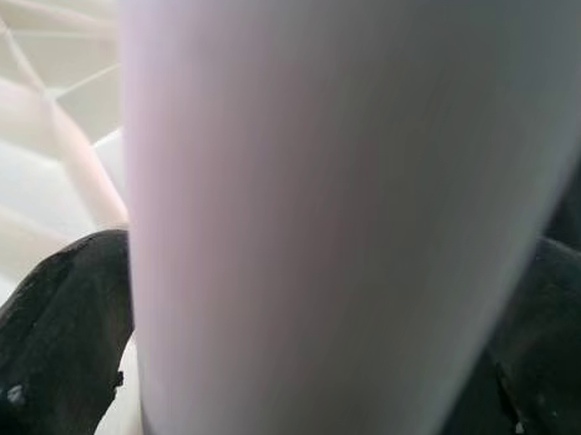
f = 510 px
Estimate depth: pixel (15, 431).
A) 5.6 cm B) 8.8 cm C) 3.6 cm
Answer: A
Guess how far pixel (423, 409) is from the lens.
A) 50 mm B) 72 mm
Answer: B
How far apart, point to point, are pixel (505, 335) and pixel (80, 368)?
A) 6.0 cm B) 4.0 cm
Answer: A
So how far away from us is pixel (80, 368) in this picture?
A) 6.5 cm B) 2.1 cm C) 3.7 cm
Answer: A
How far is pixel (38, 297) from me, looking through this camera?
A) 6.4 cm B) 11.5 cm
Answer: A
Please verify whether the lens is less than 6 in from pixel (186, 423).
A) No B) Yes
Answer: B
